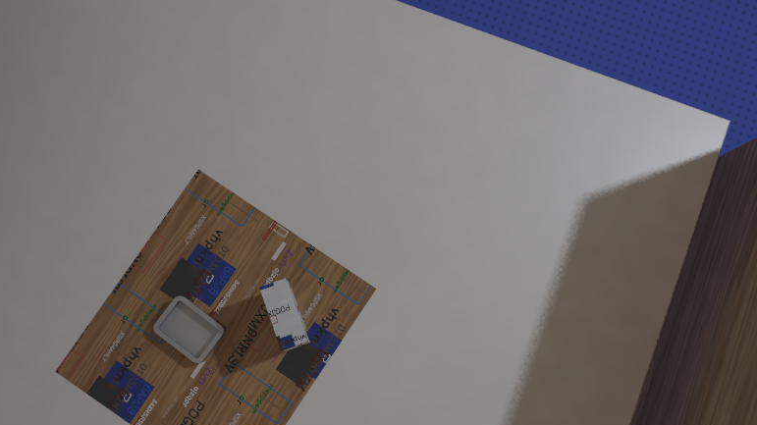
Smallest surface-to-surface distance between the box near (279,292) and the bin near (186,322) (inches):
2.5
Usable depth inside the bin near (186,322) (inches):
0.6
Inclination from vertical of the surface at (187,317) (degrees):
90
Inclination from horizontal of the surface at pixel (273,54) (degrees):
0
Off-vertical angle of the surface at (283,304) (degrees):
90
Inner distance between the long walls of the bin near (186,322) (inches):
1.8
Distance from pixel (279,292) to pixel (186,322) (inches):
6.4
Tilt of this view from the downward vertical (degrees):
9
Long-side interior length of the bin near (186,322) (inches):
2.6
